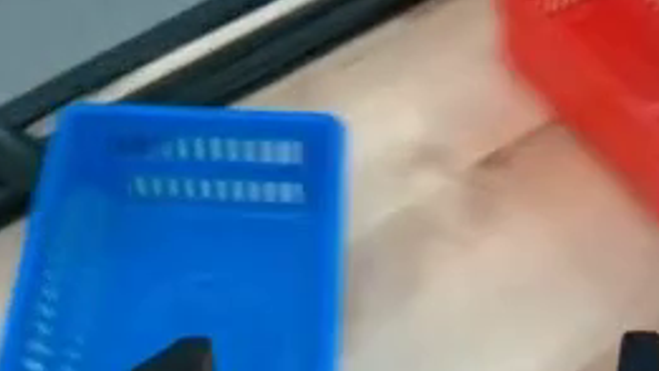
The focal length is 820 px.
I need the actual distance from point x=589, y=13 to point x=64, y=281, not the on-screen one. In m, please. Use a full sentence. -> The actual distance between point x=589, y=13 and point x=64, y=281 is close to 0.297 meters.
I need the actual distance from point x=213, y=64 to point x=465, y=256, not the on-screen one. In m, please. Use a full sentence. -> The actual distance between point x=213, y=64 and point x=465, y=256 is close to 0.152 meters.
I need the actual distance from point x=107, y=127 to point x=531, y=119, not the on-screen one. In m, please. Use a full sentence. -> The actual distance between point x=107, y=127 and point x=531, y=119 is close to 0.201 meters.
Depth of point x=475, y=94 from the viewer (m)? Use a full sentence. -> Along the camera's viewing axis, point x=475, y=94 is 0.410 meters out.
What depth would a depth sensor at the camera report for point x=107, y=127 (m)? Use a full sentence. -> The range from the camera to point x=107, y=127 is 0.336 meters.
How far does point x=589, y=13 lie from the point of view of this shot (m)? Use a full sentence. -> Point x=589, y=13 is at a depth of 0.435 meters.
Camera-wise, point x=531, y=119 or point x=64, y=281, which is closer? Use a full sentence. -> Between point x=531, y=119 and point x=64, y=281, the one that comes first in depth is point x=64, y=281.
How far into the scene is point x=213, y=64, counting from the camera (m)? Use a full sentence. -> The estimated depth of point x=213, y=64 from the camera is 0.399 meters.
